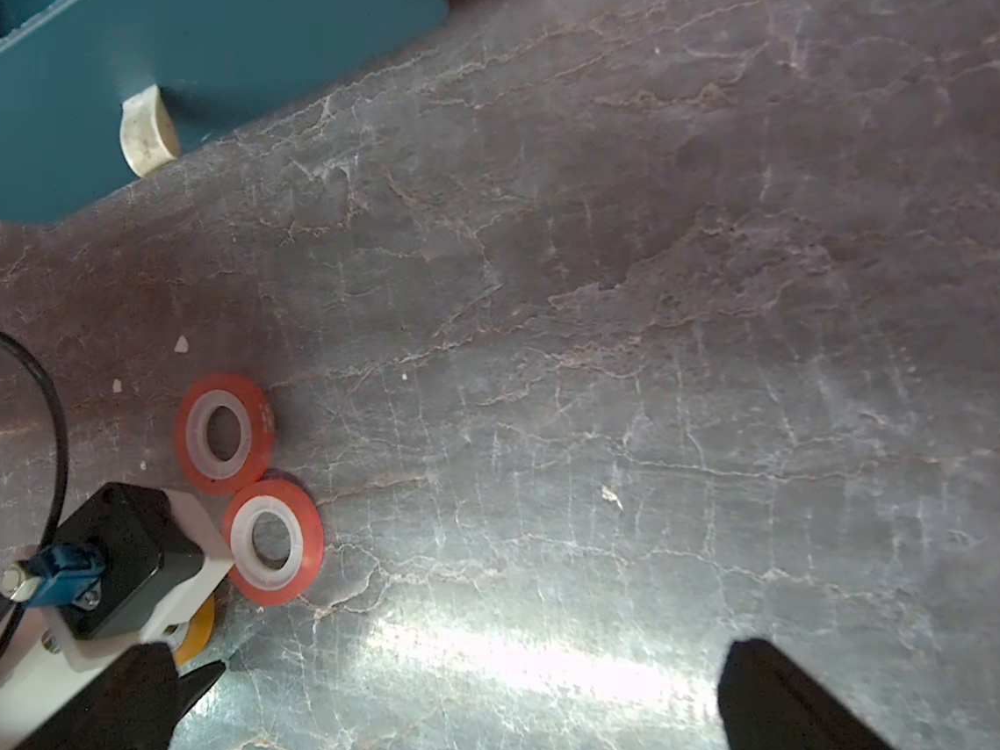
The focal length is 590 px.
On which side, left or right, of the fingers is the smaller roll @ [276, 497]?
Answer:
left
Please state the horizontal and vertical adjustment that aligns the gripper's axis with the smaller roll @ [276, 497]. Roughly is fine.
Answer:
8 centimetres left, then 9 centimetres down
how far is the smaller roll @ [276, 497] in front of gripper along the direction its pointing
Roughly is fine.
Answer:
approx. 15 centimetres
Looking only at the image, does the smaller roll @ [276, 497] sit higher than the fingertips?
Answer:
yes
